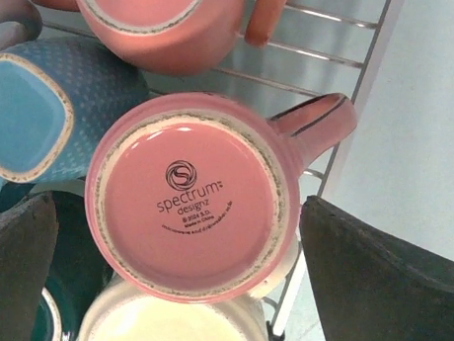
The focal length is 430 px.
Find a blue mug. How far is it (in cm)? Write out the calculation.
Position in the image: (50, 90)
Edge pixels: (20, 44), (77, 177)
Apparent span = √((77 - 20)² + (177 - 44)²) = 145 px
Actual span ≈ 6.2 cm
Distance from the camera = focal length · actual span / apparent span = 430 · 6.2 / 145 = 18.4 cm
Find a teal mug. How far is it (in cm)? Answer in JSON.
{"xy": [80, 273], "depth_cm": 23.6}
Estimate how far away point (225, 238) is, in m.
0.165
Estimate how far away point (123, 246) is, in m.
0.168
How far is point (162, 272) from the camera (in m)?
0.168
